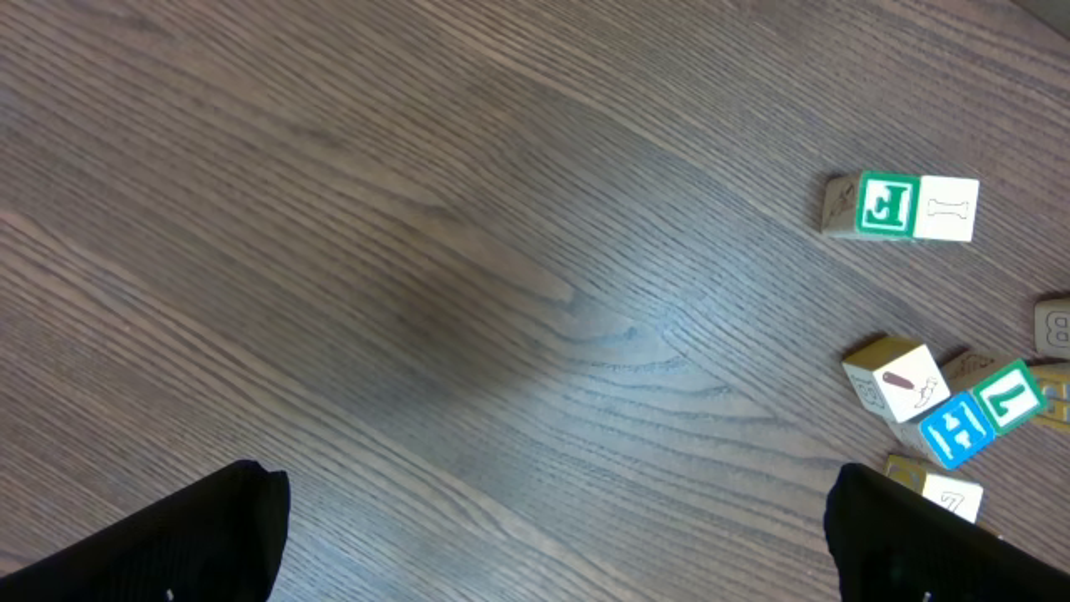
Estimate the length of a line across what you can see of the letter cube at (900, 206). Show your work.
Physical span ≈ 3.0 cm
Endpoints: (898, 237), (903, 176)
Span in pixels = √((903 - 898)² + (237 - 176)²) = 61 px
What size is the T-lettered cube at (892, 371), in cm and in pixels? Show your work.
Physical span ≈ 4.1 cm
Endpoints: (876, 341), (916, 415)
Span in pixels = √((916 - 876)² + (415 - 341)²) = 84 px
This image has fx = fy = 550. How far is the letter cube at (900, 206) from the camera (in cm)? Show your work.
Distance = focal length · physical span / span in pixels = 550 · 3.0 / 61 = 27.0 cm
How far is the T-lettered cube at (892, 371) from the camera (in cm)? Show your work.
Distance = focal length · physical span / span in pixels = 550 · 4.1 / 84 = 26.8 cm
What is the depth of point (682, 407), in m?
0.30
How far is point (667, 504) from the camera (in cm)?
30.3
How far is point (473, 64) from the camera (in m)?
0.29
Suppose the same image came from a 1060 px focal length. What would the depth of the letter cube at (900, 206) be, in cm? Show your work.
Distance = focal length · physical span / span in pixels = 1060 · 3.0 / 61 = 52.1 cm
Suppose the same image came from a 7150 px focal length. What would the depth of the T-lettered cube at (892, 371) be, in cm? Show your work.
Distance = focal length · physical span / span in pixels = 7150 · 4.1 / 84 = 349.0 cm
